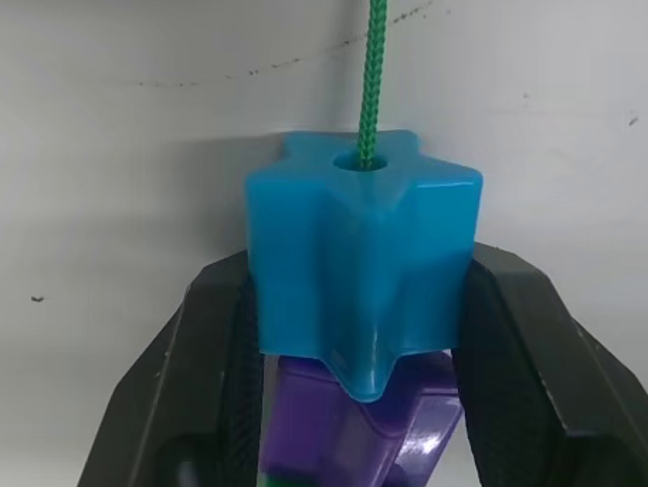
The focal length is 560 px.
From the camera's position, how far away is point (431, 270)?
81mm

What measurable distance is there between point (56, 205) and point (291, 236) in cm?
4.5

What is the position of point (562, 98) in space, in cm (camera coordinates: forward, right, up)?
(8.9, 3.8, 2.3)

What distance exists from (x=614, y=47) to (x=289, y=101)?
0.05 metres

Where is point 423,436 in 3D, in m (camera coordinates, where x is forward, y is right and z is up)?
(0.101, 0.017, -0.034)

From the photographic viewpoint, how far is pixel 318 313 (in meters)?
0.08

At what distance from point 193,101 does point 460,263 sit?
0.05 m

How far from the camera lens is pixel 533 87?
8.8 centimetres

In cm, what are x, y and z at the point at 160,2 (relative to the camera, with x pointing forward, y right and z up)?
(7.9, -2.4, 3.5)

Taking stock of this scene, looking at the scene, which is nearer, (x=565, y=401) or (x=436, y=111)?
(x=565, y=401)

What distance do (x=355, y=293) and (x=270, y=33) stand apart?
4.0 cm

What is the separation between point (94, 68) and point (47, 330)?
0.05 m

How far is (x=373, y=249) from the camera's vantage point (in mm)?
73

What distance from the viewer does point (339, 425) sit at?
0.10 metres

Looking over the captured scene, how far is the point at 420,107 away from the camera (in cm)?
8.9

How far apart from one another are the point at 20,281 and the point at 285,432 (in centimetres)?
5.7

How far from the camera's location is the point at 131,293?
0.10 metres

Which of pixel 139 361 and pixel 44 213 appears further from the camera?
pixel 44 213

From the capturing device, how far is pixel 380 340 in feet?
0.26

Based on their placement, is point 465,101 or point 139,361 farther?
point 465,101

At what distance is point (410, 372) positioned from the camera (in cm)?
9.8
